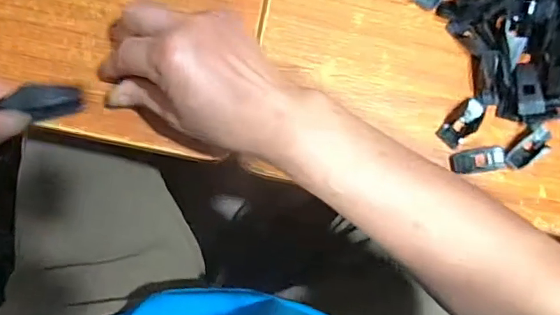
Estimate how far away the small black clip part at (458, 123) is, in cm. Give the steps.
Opposite edges: (441, 141), (482, 101)
True size ≈ 4.4 cm
Size in pixels = √((482 - 441)² + (141 - 101)²) = 57 px
Focal length ≈ 500 px
Depth = focal length · true size / size in pixels = 500 · 4.4 / 57 = 38.6 cm
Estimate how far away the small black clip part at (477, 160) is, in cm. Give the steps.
Opposite edges: (448, 163), (505, 157)
True size ≈ 4.4 cm
Size in pixels = √((505 - 448)² + (163 - 157)²) = 57 px
Depth = focal length · true size / size in pixels = 500 · 4.4 / 57 = 38.6 cm
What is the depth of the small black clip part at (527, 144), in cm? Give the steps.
Opposite edges: (506, 164), (550, 131)
True size ≈ 4.2 cm
Size in pixels = √((550 - 506)² + (164 - 131)²) = 55 px
Depth = focal length · true size / size in pixels = 500 · 4.2 / 55 = 38.2 cm
